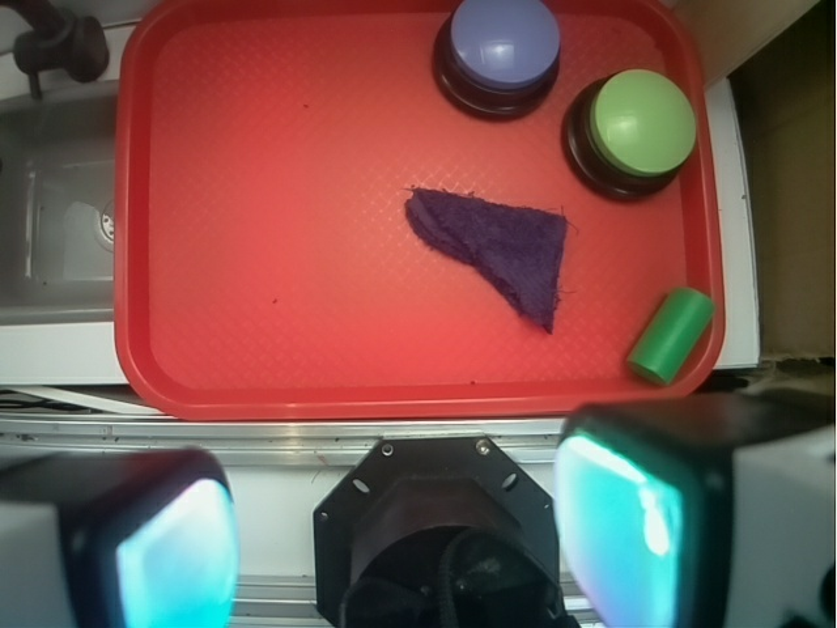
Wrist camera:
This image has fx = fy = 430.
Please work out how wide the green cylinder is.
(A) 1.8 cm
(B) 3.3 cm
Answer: (B) 3.3 cm
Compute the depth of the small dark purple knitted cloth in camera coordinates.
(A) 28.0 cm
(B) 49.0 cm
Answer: (A) 28.0 cm
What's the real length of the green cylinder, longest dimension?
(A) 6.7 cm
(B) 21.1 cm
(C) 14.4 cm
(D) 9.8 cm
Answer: (A) 6.7 cm
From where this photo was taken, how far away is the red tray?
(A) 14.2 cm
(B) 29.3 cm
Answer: (B) 29.3 cm
